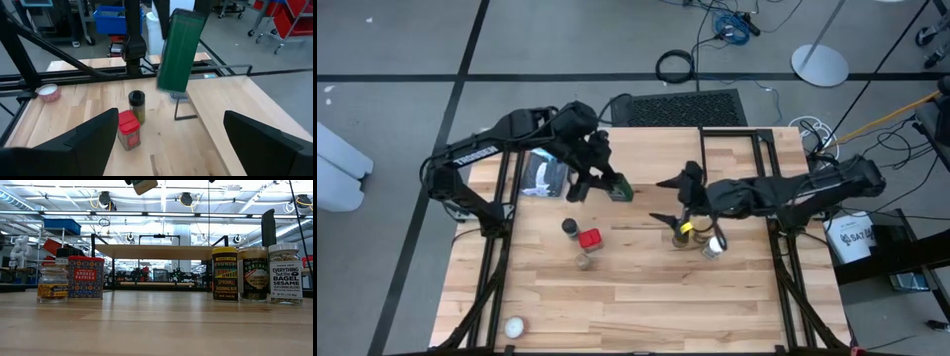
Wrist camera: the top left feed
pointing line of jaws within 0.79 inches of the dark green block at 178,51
No.

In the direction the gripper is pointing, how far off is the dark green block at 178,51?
Approximately 0.07 meters.

